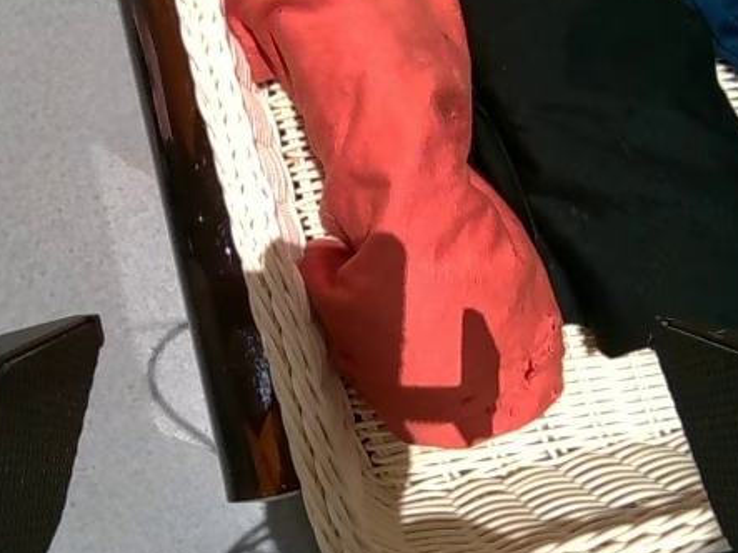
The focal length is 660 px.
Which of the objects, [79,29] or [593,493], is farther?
[79,29]

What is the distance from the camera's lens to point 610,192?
27.4 centimetres

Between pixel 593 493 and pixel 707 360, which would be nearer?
pixel 707 360

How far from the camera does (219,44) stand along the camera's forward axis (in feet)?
0.793

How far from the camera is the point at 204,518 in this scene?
601 mm

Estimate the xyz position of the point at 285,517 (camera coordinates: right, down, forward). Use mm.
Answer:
(-78, 226, 608)

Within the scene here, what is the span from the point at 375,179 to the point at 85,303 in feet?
1.605

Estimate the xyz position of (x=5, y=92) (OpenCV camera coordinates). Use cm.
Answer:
(-37.7, -19.2, 64.3)

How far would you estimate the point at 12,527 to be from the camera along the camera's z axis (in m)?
0.078

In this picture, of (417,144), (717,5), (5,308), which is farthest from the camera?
(5,308)

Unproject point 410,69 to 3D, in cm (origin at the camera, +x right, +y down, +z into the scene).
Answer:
(1.4, -7.3, 23.1)

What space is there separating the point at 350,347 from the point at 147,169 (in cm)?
47.5

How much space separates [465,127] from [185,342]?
0.445 m

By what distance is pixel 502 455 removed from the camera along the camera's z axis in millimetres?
295

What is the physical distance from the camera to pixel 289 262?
0.245m

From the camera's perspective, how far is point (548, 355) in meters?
0.259

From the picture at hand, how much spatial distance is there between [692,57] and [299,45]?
167 mm

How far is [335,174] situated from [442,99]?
0.046 m

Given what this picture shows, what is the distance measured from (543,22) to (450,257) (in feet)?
0.385

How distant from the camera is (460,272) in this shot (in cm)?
23.2

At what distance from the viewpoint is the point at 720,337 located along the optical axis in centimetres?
9.4

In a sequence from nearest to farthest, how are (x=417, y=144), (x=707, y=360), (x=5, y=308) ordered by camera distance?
1. (x=707, y=360)
2. (x=417, y=144)
3. (x=5, y=308)

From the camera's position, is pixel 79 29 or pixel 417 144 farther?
pixel 79 29
